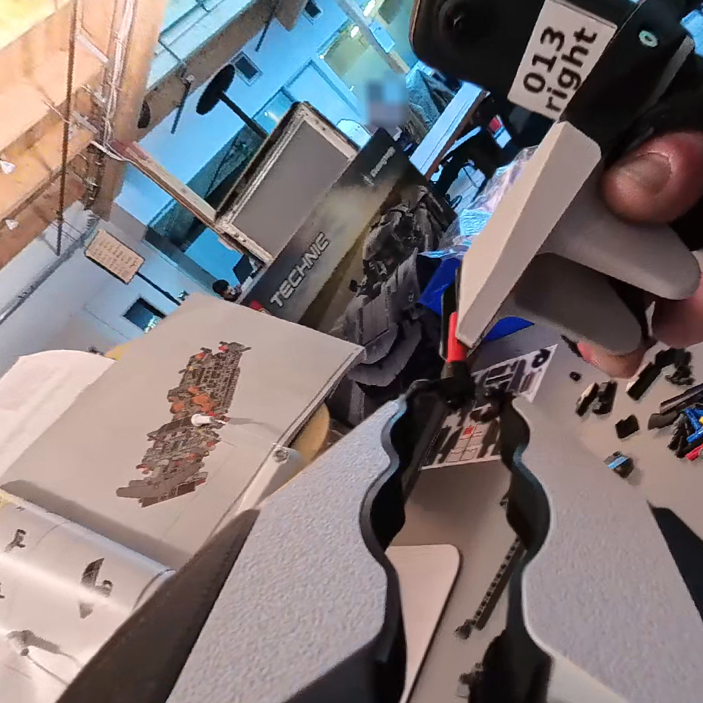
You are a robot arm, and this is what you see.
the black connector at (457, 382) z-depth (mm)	126
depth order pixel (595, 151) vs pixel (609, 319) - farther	pixel (609, 319)
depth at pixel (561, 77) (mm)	232
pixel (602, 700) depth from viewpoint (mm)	52
